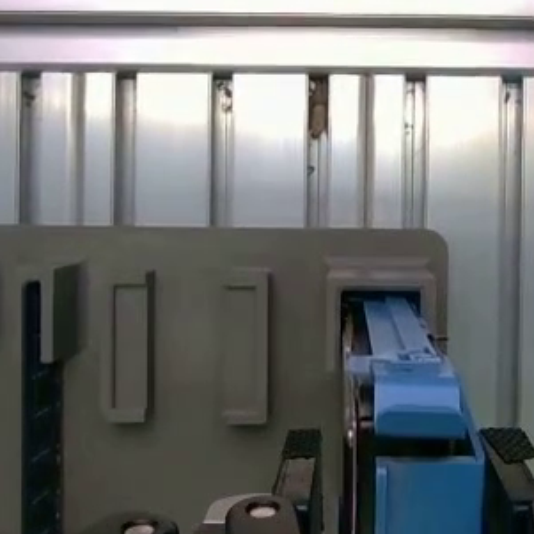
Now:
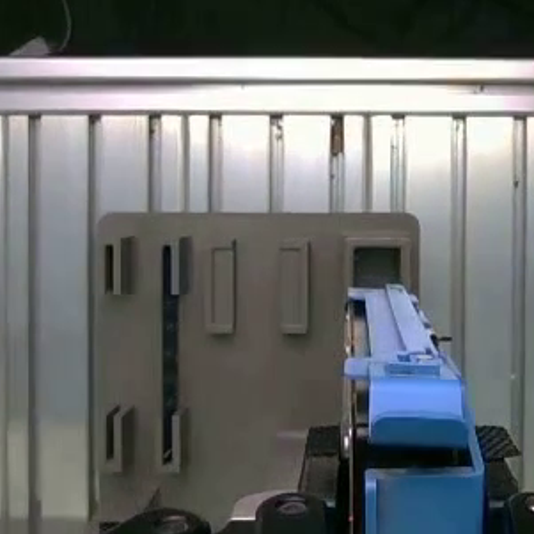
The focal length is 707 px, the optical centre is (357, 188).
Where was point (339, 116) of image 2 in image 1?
[322, 75]
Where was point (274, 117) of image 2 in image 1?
[219, 77]
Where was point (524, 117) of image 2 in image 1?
out of view
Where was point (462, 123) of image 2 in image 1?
[515, 88]
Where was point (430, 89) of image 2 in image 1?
[465, 35]
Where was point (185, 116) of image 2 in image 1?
[79, 73]
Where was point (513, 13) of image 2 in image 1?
out of view
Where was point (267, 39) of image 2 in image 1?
hidden
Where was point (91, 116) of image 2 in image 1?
out of view
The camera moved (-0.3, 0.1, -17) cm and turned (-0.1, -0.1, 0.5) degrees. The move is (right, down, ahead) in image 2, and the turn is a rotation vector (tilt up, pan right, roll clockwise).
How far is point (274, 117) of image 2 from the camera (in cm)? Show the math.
Match in image 1: (219, 77)
Lens distortion: small
Without the rotation = (219, 77) rotated by (0.1, 0.1, -0.5) degrees = (219, 77)
Shift in x = 219 - 274 = -55 px
Pixels from centre = 219 - 357 = -138 px
Depth = (focal length * move right - pixels from centre * move ahead) / shift = (707 * (-0.3) - (-138) * (-17)) / (-55) = (-212.1 - 2346) / (-55) = -2558.1 / (-55) = 46.5 cm
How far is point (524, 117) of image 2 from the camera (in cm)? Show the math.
Match in image 1: out of view, so can't triangulate
Depth ~ 46.2 cm
